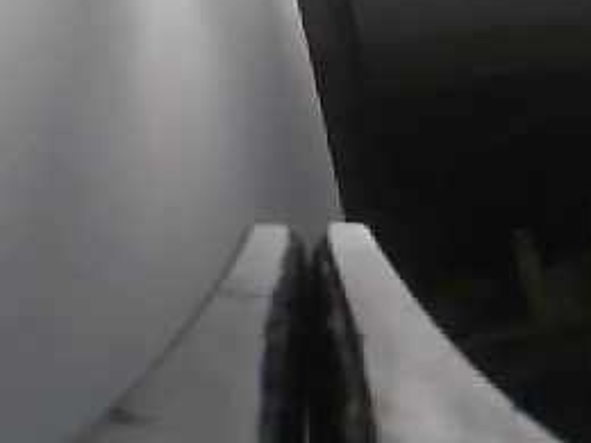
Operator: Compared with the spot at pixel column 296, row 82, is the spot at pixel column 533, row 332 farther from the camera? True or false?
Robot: True
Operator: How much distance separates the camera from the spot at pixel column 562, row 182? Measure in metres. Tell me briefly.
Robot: In camera coordinates, the spot at pixel column 562, row 182 has a depth of 3.75 m.
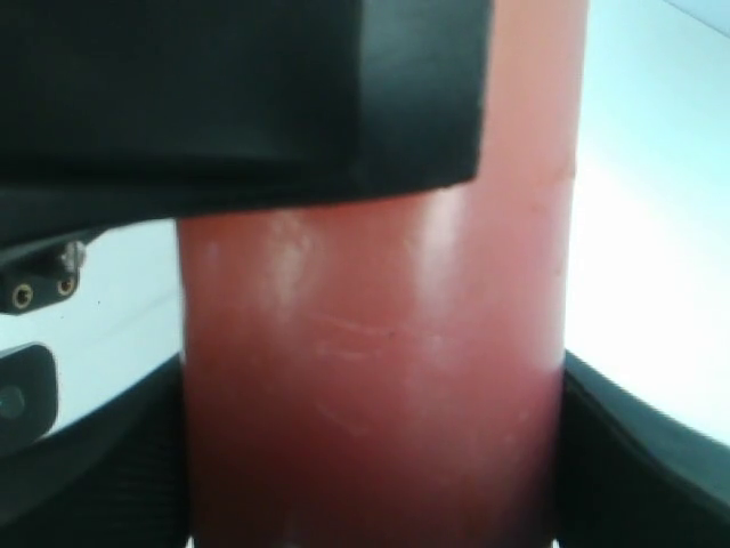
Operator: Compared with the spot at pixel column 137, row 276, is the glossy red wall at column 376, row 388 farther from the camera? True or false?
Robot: False
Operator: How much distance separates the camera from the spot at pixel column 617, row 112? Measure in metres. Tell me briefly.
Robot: In camera coordinates, the spot at pixel column 617, row 112 has a depth of 0.39 m.
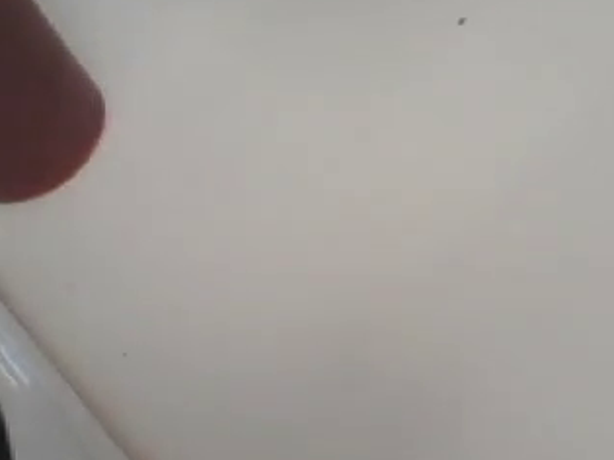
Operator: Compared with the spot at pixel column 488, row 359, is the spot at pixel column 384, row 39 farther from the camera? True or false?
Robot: True
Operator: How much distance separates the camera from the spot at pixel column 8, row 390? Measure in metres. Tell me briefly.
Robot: In camera coordinates, the spot at pixel column 8, row 390 has a depth of 0.36 m.
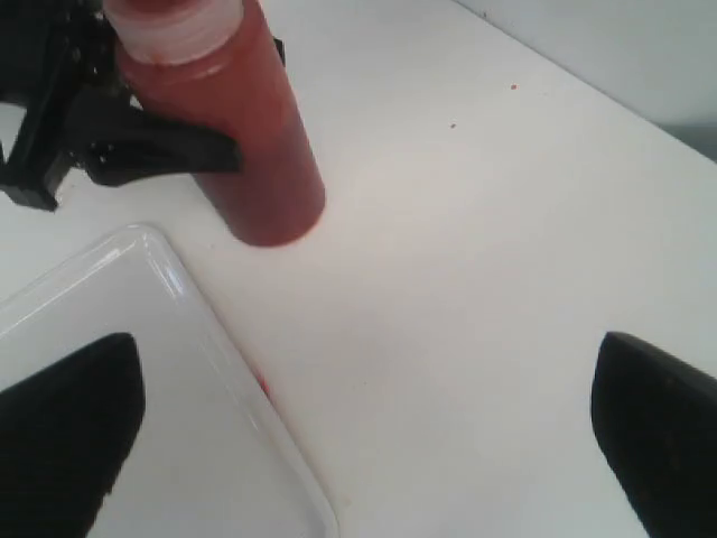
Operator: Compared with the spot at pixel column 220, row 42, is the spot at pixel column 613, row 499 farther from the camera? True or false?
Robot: True
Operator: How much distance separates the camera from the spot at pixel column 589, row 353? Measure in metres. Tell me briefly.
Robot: In camera coordinates, the spot at pixel column 589, row 353 has a depth of 0.29 m.
